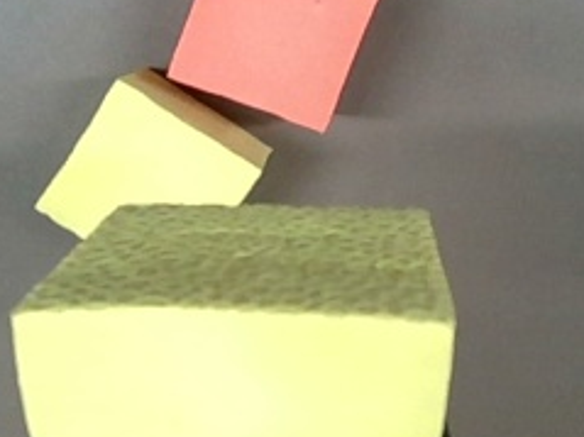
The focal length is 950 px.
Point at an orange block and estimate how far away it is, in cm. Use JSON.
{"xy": [277, 23], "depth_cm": 34.4}
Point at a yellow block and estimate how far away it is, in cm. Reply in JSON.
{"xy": [238, 367], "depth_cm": 12.4}
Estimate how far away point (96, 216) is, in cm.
35.4
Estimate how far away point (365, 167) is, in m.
0.412
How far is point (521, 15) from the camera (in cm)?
40.2
